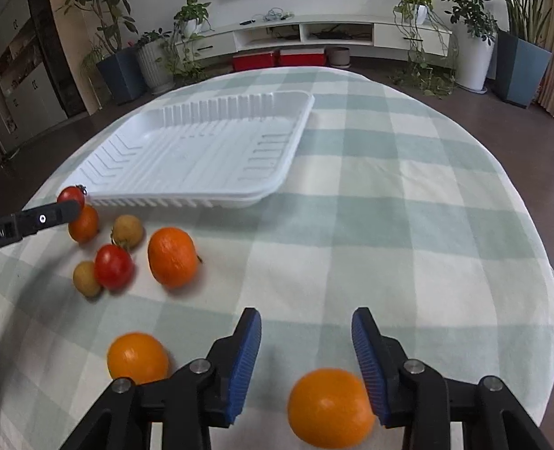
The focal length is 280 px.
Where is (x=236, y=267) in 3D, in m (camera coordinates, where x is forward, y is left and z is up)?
(0.160, 0.024, -0.025)

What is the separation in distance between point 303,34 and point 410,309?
183.0cm

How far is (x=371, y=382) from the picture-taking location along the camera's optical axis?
0.238 feet

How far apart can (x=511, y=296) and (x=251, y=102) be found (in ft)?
0.971

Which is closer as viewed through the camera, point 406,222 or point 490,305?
point 490,305

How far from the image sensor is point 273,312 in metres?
0.137

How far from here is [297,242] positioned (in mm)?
164

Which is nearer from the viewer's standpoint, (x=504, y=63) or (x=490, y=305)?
(x=490, y=305)

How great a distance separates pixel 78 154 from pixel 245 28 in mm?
1601

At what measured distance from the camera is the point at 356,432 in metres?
0.076

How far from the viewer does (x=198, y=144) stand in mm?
271

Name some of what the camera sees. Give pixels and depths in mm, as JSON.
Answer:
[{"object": "orange fruit", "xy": [83, 223], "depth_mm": 192}, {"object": "low white media shelf", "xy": [304, 33], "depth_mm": 1444}, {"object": "smaller red tomato", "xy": [113, 267], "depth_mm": 155}]

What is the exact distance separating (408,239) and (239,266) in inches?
4.01

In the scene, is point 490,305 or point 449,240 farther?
point 449,240

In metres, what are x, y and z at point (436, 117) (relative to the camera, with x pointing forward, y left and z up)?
(0.252, -0.173, 0.124)

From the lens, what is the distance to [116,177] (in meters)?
0.259

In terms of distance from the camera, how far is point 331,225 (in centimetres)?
16.9

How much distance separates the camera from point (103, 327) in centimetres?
14.6
